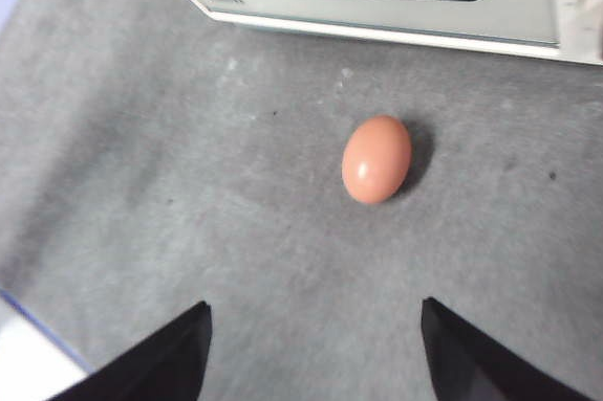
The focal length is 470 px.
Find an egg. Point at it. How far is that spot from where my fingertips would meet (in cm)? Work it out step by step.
Where the fingertips would meet: at (319, 314), depth ~ 12.3 cm
Egg: at (378, 151), depth ~ 29.3 cm
Ahead = object depth - fingertip depth = 29.3 - 12.3 = 17.0 cm
Right of the fingertips ~ 3.8 cm
Down from the fingertips ~ -6.1 cm
Total distance = sqrt(ahead**2 + right**2 + down**2) = sqrt(17.0**2 + 3.8**2 + (-6.1)**2) = 18.5 cm
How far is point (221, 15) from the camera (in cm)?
41.9
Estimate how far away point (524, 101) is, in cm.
29.7
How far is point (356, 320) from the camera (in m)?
0.303
